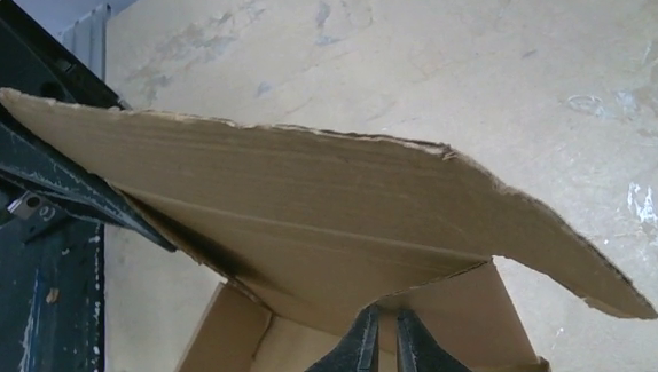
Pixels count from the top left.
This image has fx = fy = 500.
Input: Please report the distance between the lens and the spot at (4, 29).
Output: 218 mm.
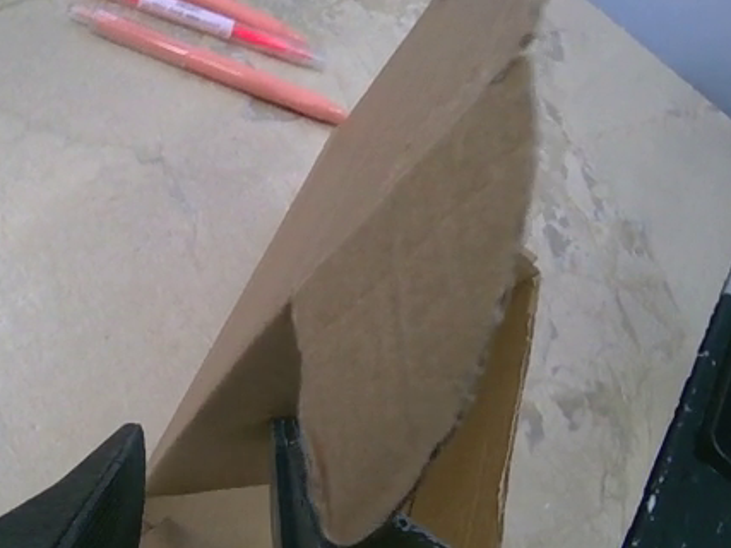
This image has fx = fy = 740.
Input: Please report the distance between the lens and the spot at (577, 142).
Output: 485 mm.
